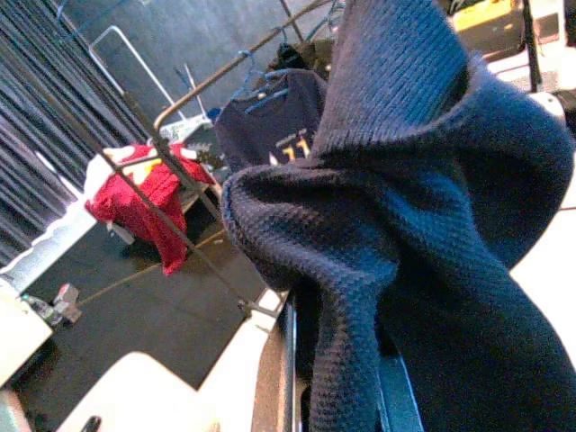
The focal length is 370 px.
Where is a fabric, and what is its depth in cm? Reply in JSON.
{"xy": [435, 175], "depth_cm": 6.9}
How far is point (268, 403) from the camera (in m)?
0.067
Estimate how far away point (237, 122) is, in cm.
111.2
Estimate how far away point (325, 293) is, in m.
0.066
